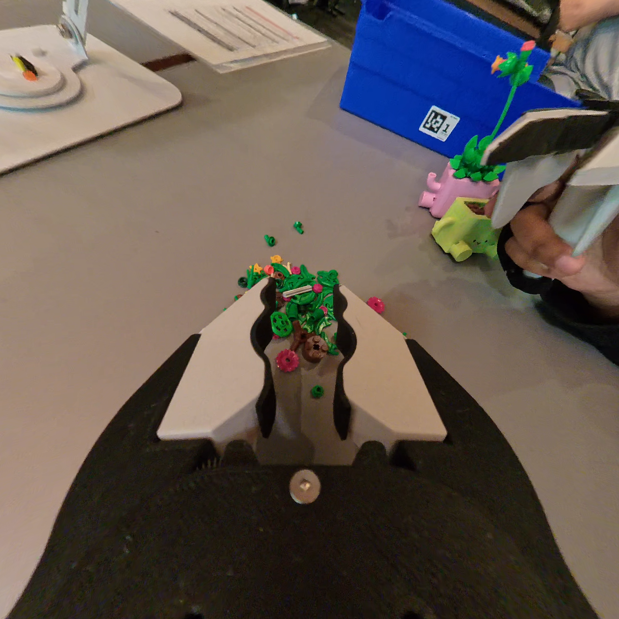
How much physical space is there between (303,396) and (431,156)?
382mm

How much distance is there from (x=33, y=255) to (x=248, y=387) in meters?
0.190

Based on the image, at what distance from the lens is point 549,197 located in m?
0.184

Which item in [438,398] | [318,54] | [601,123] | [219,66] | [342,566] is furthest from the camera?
[318,54]

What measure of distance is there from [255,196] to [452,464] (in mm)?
245

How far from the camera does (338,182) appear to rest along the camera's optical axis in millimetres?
283

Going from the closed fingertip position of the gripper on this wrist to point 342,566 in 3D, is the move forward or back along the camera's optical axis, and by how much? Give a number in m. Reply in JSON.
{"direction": "back", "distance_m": 0.112}

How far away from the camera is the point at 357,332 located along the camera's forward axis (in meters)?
0.097

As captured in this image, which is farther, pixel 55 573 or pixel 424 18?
pixel 424 18

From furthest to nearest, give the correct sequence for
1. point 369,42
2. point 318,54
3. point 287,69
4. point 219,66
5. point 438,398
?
1. point 318,54
2. point 287,69
3. point 219,66
4. point 369,42
5. point 438,398

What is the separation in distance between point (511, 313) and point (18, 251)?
0.393 m

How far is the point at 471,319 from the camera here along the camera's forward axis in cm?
23.6

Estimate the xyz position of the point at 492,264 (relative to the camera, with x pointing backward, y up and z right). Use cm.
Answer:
(-28.2, 4.9, 19.9)

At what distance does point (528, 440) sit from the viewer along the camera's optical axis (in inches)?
7.48

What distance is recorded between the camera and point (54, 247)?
0.171m

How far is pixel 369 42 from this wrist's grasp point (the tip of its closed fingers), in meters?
0.333

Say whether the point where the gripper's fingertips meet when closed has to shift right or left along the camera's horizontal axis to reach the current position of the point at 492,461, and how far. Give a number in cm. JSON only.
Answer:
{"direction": "right", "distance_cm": 4.1}

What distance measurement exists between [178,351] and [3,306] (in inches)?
5.64

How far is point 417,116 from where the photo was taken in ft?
1.132

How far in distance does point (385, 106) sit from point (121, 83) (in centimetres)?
30.6

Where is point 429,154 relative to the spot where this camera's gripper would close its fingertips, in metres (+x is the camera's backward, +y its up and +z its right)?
(-0.216, 0.206, 0.171)

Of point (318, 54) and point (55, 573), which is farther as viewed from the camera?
point (318, 54)

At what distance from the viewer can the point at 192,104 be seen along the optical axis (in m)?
0.284

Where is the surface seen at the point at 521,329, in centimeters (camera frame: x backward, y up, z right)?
(-24.5, -1.8, 20.0)

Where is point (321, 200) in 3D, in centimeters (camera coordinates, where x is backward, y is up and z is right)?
(-26.2, 11.0, 1.2)

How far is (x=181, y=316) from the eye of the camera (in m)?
0.170

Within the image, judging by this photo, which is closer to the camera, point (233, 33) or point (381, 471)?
point (381, 471)
